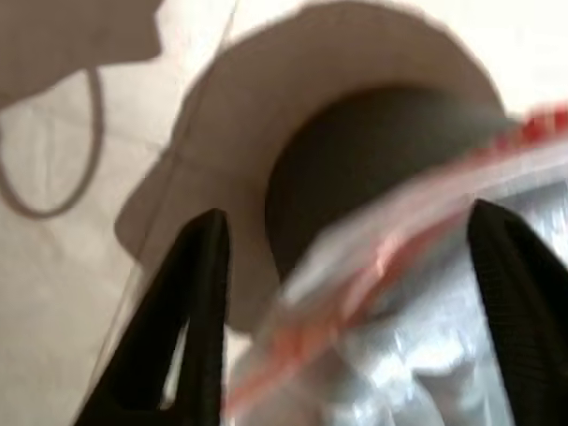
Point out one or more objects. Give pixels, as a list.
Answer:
- bin [370,141]

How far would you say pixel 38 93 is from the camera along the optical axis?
16.47 inches

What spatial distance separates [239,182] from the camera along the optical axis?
47.3cm

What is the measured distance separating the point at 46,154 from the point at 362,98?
0.23 metres

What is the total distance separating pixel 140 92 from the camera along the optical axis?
0.43 metres

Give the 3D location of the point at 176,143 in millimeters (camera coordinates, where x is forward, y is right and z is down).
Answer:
(451, -79, -50)

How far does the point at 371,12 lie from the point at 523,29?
125mm

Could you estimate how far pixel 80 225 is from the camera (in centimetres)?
46.2

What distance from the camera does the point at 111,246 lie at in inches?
18.61

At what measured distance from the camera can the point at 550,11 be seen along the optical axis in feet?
1.55

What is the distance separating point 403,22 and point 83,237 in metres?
0.29

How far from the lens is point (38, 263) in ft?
1.53

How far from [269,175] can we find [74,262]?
165 millimetres

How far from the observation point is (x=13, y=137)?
1.398 ft

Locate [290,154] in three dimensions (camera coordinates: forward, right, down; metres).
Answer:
(0.463, 0.005, -0.044)

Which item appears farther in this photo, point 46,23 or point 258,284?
point 258,284
